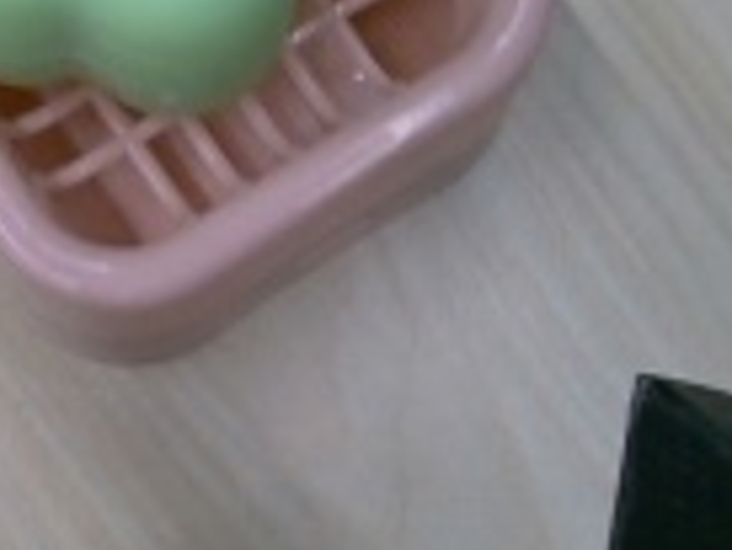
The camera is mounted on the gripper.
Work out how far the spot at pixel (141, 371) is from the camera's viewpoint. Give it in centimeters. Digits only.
18

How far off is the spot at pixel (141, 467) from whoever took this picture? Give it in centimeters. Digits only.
17

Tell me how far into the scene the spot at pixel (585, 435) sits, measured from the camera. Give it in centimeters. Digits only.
19

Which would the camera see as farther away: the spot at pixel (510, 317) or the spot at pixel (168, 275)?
spot at pixel (510, 317)

